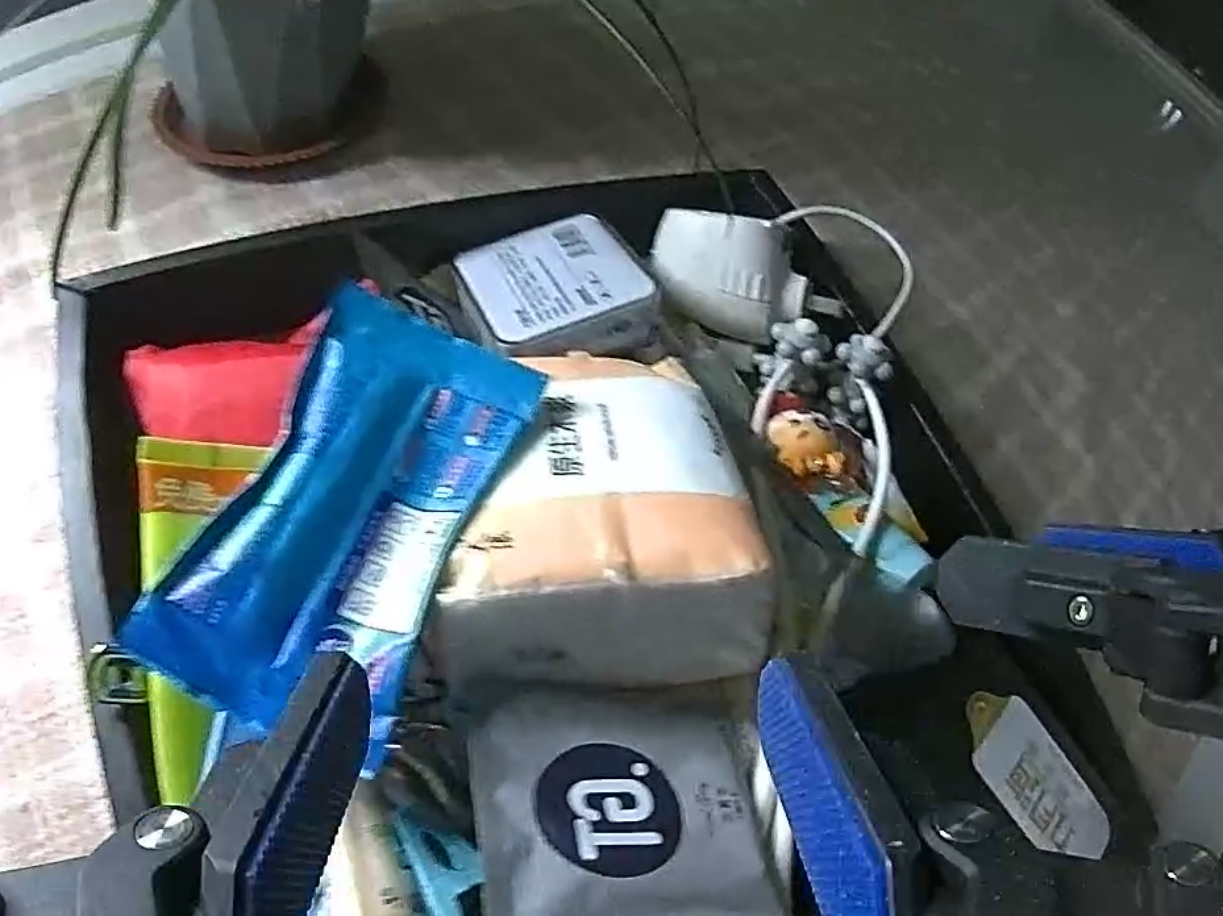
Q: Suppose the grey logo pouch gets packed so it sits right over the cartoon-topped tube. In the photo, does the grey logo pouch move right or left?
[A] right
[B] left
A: A
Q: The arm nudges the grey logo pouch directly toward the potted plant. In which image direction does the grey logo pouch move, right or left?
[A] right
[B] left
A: B
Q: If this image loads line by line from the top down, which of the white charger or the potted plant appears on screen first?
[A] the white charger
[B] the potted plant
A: B
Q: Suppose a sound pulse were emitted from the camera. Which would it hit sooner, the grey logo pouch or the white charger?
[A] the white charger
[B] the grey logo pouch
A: B
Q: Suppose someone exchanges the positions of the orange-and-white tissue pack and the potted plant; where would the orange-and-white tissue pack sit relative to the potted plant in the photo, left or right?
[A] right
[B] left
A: B
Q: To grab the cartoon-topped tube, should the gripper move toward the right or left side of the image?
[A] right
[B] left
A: A
